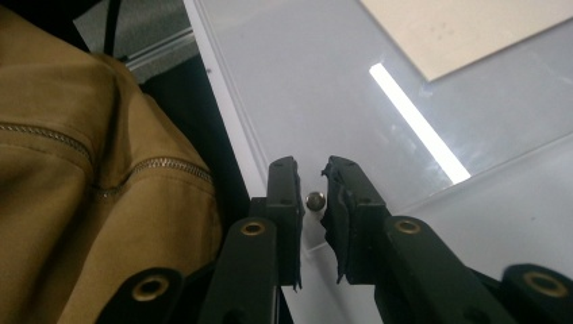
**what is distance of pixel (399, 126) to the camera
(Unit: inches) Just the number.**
7.0

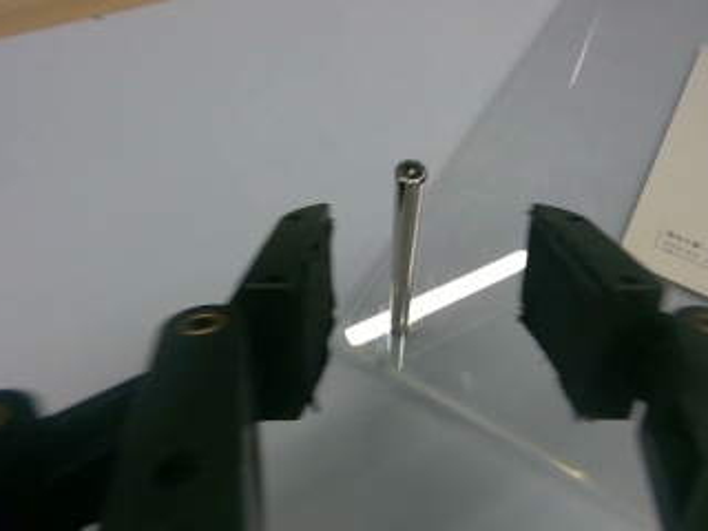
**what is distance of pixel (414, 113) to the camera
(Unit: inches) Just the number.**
7.8

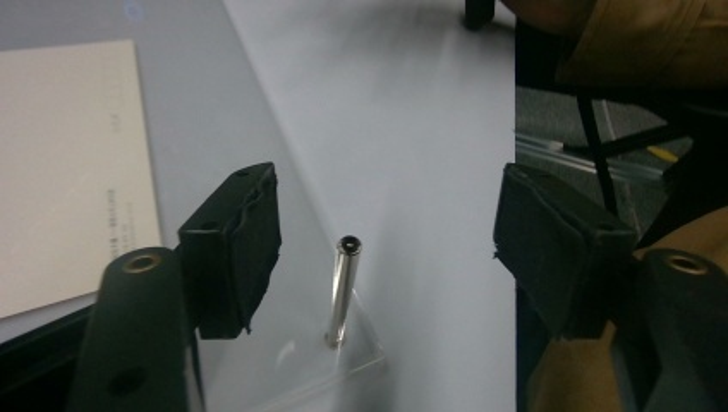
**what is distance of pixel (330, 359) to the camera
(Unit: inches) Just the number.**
5.6

